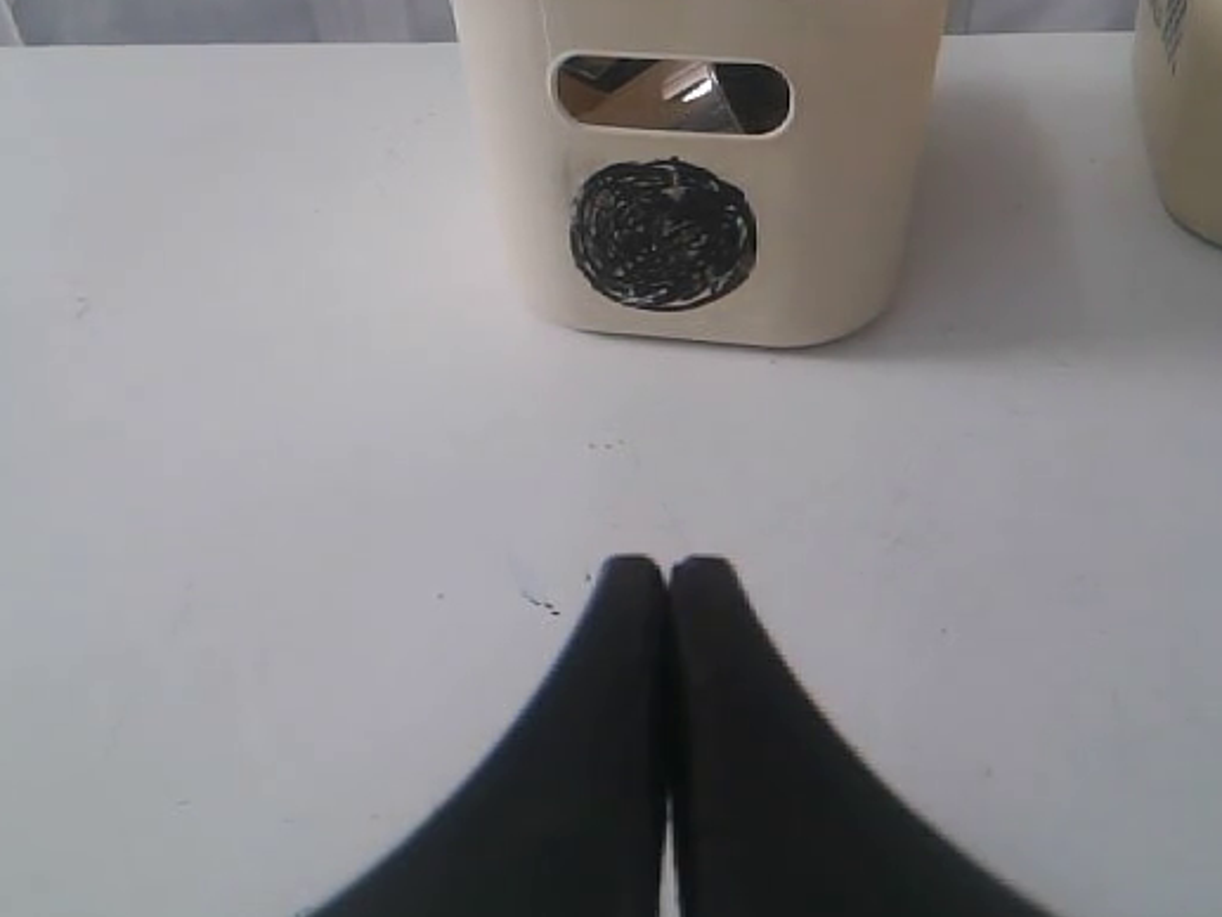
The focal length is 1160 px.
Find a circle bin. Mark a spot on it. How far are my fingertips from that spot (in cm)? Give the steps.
Where the fingertips would meet: at (666, 640), depth ≈ 12.0 cm
Circle bin: at (774, 235), depth ≈ 40.0 cm
Forward = object depth − fingertip depth = 40.0 − 12.0 = 28.0 cm
Right of the fingertips ≈ 4.1 cm
Down from the fingertips ≈ -6.5 cm
Straight-line distance = √(forward² + right² + down²) = √(28.0² + 4.1² + (-6.5)²) = 29.0 cm
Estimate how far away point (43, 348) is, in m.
0.452
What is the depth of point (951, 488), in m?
0.376
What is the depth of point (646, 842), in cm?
7.2
